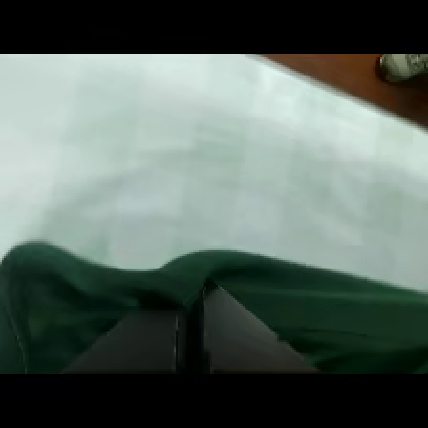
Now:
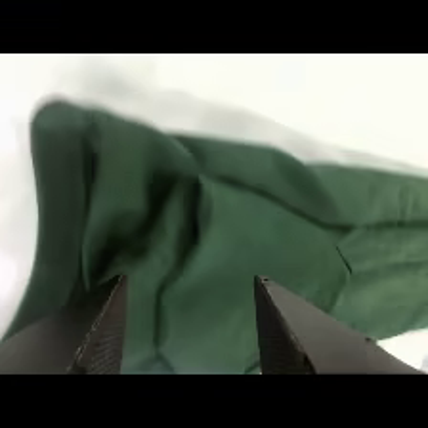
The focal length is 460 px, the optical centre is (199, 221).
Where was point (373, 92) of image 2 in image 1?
[375, 243]
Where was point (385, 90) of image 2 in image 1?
[389, 240]
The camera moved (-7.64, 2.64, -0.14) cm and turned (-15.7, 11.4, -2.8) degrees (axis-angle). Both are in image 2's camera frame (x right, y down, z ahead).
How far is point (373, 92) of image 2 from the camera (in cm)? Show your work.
Match in image 1: (375, 243)
Lens distortion: small
Without the rotation = (375, 243) rotated by (15.7, -11.4, 2.8) degrees = (280, 123)
Disparity in x = 280 − 373 = -93 px
Pixels from centre = 280 − 199 = 81 px
Depth = (focal length × move right − pixels from centre × move ahead) / disparity = (460 × (-7.64) − 81 × (-0.14)) / (-93) = (-3514.4 − (-11.34)) / (-93) = -3503.06 / (-93) = 37.7 cm
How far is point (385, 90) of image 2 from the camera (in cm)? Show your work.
Match in image 1: (389, 240)
Lens distortion: small
Without the rotation = (389, 240) rotated by (15.7, -11.4, 2.8) degrees = (293, 121)
Disparity in x = 293 − 385 = -92 px
Pixels from centre = 293 − 199 = 94 px
Depth = (focal length × move right − pixels from centre × move ahead) / disparity = (460 × (-7.64) − 94 × (-0.14)) / (-92) = (-3514.4 − (-13.16)) / (-92) = -3501.24 / (-92) = 38.1 cm
